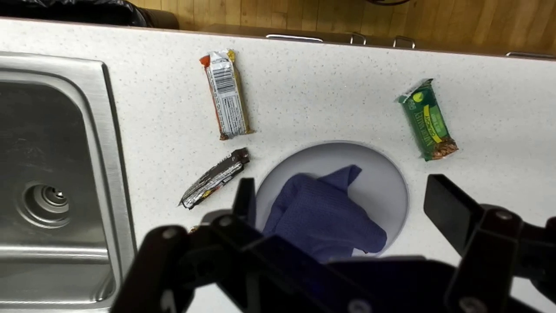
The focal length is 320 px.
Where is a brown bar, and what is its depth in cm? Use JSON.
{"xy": [214, 178], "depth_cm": 47.7}
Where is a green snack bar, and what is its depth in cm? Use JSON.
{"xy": [428, 121], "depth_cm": 46.3}
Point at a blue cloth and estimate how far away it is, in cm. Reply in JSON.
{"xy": [323, 217], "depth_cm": 46.8}
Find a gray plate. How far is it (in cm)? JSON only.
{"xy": [382, 187], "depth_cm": 52.5}
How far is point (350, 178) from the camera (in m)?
0.508
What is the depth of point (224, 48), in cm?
42.4
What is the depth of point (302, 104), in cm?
46.4
